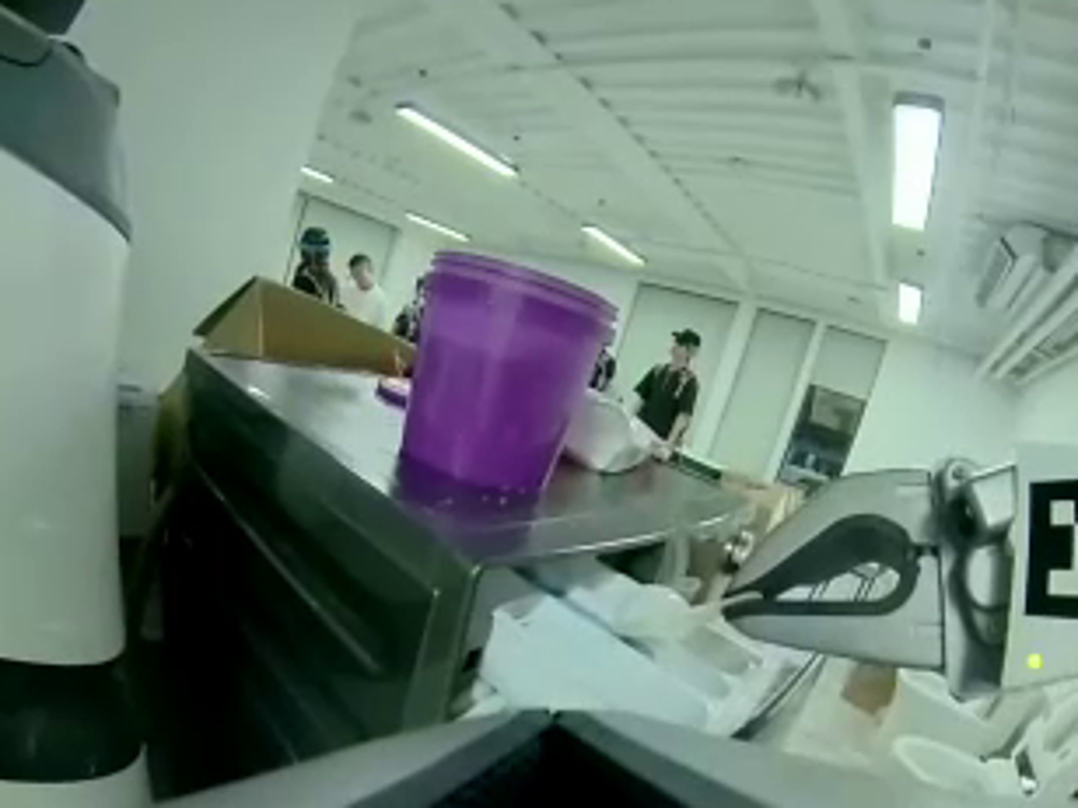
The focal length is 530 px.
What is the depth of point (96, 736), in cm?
26.3
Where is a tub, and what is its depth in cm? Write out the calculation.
Location: (502, 372)
Endpoints: (420, 350), (580, 403)
Span in the image = sqrt((580 - 420)^2 + (403 - 350)^2) = 169 px
Actual span: about 13.3 cm
Distance = focal length * actual span / span in the image = 530 * 13.3 / 169 = 41.7 cm
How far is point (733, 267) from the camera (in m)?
4.53
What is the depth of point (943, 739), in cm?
179.5
